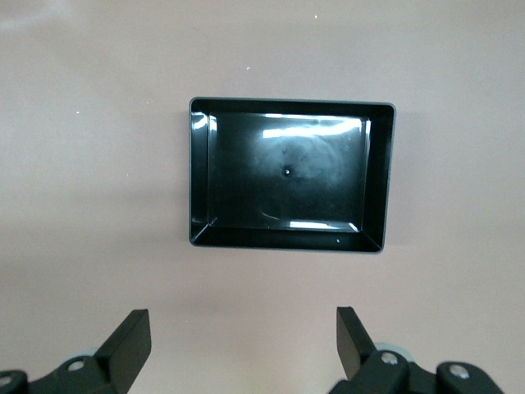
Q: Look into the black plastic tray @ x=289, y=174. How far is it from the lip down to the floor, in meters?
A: 0.06m.
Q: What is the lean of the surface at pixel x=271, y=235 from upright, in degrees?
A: 17°.
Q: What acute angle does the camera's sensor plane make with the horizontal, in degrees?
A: 9°.
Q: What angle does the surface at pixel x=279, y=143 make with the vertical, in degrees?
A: 89°.
